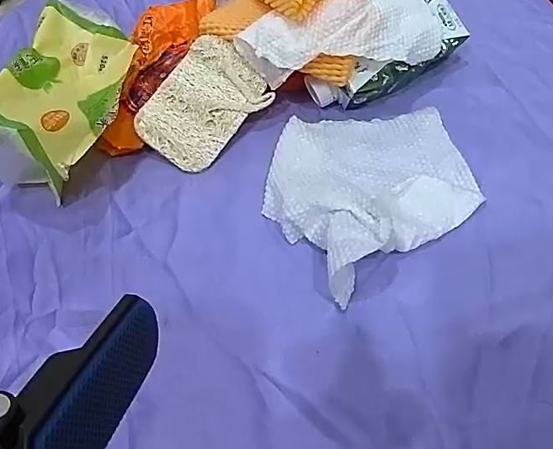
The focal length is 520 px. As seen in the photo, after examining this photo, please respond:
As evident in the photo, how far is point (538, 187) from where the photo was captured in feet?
1.010

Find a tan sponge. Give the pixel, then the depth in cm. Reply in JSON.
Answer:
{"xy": [198, 114], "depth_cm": 36.9}

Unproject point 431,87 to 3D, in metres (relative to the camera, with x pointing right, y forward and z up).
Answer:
(0.122, 0.386, 0.108)

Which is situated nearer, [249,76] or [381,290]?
[381,290]

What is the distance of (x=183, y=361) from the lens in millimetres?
276

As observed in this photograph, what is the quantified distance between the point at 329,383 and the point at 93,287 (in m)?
0.158

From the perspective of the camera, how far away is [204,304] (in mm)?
296

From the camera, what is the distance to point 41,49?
34.7 cm

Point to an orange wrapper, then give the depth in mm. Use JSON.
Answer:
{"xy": [161, 34], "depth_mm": 402}

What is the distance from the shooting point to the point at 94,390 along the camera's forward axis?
90mm

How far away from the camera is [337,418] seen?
0.243m

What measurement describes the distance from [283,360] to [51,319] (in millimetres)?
149

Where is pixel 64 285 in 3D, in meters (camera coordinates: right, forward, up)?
(-0.139, 0.318, -0.043)

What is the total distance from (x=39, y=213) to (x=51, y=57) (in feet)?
0.376

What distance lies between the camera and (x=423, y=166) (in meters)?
0.330

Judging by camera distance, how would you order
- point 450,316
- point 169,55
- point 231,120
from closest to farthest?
point 450,316 < point 231,120 < point 169,55

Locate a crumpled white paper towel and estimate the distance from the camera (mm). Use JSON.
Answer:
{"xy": [373, 185], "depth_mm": 325}

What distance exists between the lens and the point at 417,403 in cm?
24.0

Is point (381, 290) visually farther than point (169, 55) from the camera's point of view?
No

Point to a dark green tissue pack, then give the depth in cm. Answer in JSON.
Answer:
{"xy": [405, 66], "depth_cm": 35.9}

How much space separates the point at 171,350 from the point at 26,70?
21.1 cm

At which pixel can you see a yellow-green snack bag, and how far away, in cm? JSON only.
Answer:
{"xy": [58, 93], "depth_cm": 32.9}
